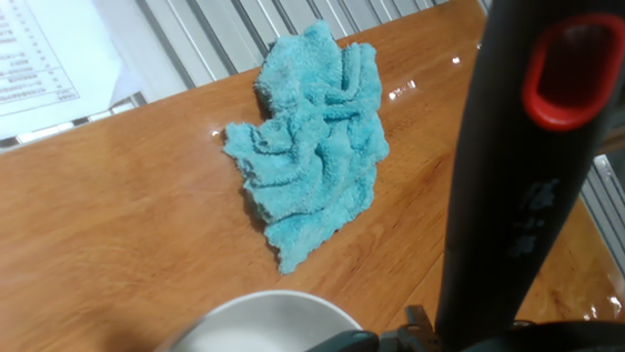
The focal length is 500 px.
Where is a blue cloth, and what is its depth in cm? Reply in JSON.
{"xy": [309, 154], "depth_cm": 42.1}
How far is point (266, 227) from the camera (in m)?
0.40
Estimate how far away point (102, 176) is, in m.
0.34
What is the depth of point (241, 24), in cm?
45.7
